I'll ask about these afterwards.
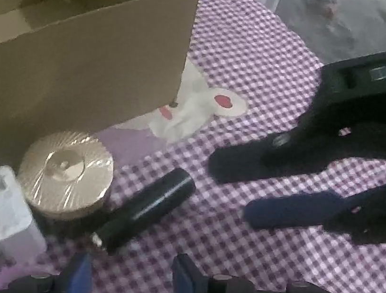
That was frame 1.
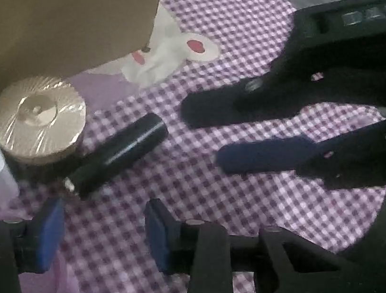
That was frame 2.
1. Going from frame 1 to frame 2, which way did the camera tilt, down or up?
down
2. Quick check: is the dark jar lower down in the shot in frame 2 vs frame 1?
no
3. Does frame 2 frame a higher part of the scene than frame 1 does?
no
